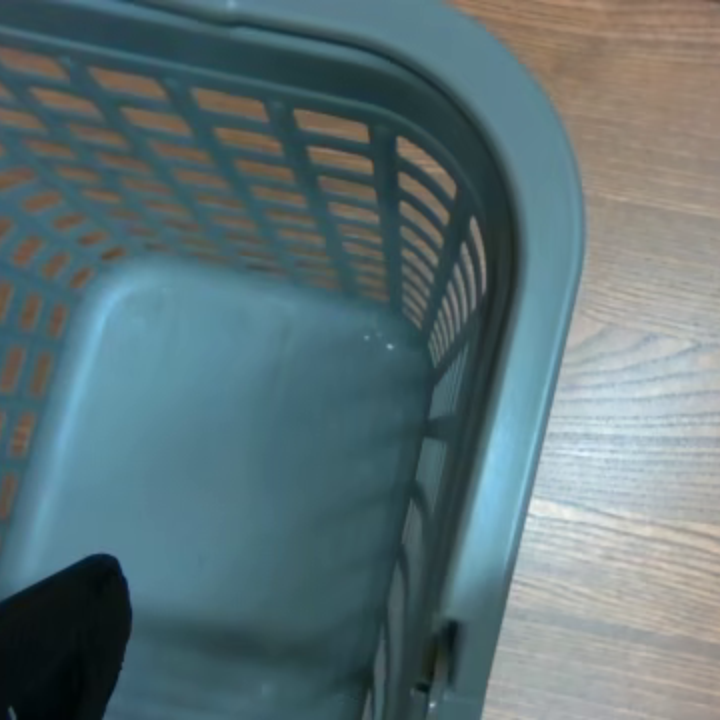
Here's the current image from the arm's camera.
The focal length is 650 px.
### Distance of the grey basket at [199, 219] from the gripper fingertips (centimetres)?
28.9 cm.

